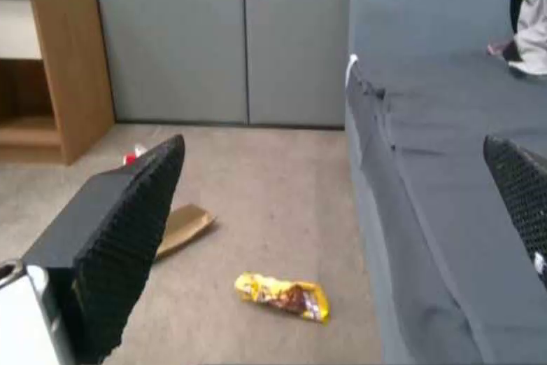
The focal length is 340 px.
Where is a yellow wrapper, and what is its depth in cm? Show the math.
Pixel: (282, 296)
Opposite edges: (234, 285), (329, 305)
Size in pixels = sqrt((329 - 234)**2 + (305 - 285)**2) = 97 px
True size ~ 20.3 cm
Depth = focal length * true size / size in pixels = 340 * 20.3 / 97 = 71.2 cm
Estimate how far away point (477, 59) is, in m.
1.04
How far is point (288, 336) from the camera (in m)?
0.66
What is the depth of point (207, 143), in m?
1.31
